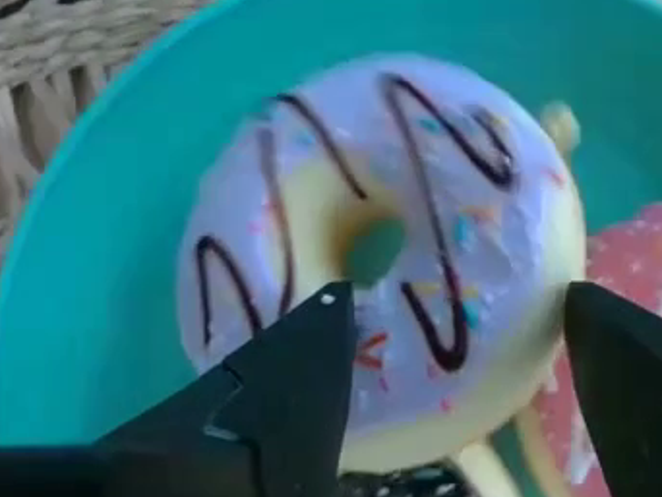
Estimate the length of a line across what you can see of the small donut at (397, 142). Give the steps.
True size ≈ 7.4 cm
Edges: (228, 147), (549, 364)
Size in pixels = sqrt((549 - 228)^2 + (364 - 147)^2) = 387 px
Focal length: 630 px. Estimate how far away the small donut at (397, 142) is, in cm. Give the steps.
Distance from the camera = focal length * true size / size in pixels = 630 * 7.4 / 387 = 12.0 cm
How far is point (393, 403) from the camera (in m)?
0.11
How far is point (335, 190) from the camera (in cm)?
12.3
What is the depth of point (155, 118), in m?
0.15
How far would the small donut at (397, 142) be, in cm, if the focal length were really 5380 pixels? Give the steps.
Distance from the camera = focal length * true size / size in pixels = 5380 * 7.4 / 387 = 102.9 cm
